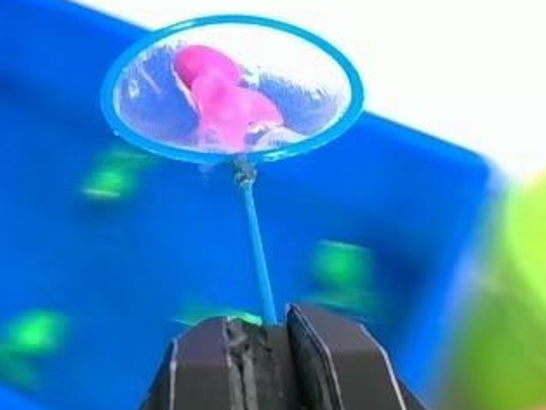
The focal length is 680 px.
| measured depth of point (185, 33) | 0.216 m |
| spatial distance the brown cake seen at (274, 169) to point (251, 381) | Not visible |
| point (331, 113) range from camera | 0.199 m |
